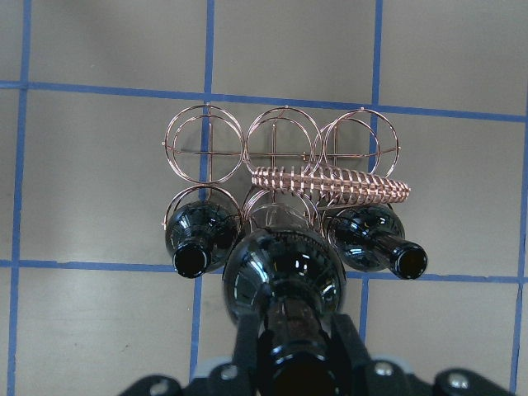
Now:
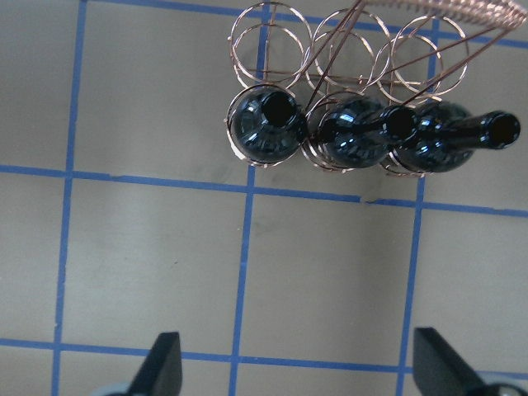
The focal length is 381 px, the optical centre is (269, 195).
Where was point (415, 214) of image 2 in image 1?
[362, 285]
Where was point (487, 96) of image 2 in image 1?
[428, 168]
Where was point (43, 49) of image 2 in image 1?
out of view
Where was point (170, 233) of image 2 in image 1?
[120, 316]
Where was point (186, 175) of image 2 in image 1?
[134, 258]
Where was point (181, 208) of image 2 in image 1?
[131, 291]
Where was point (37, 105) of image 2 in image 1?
out of view
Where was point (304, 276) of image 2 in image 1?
hidden
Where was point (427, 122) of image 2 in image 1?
[356, 226]
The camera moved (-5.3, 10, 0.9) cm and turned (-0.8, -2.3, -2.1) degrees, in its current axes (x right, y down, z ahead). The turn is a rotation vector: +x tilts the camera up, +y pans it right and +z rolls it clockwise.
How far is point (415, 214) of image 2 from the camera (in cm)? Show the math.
In image 1: (362, 285)
Lens distortion: small
Without the rotation = (362, 285) rotated by (0.8, 2.3, 2.1) degrees = (375, 284)
Disparity in y = 284 - 214 = 70 px
Pixels from centre = 284 - 195 = 89 px
Depth = (focal length × move down - pixels from centre × move ahead) / disparity = (381 × 10 - 89 × 0.9) / 70 = (3810 - 80.1) / 70 = 3729.9 / 70 = 53.3 cm
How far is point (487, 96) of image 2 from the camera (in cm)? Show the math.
In image 1: (428, 168)
Lens distortion: small
Without the rotation = (428, 168) rotated by (0.8, 2.3, 2.1) degrees = (447, 168)
Disparity in y = 168 - 96 = 72 px
Pixels from centre = 168 - 195 = -27 px
Depth = (focal length × move down - pixels from centre × move ahead) / disparity = (381 × 10 - (-27) × 0.9) / 72 = (3810 - (-24.3)) / 72 = 3834.3 / 72 = 53.3 cm
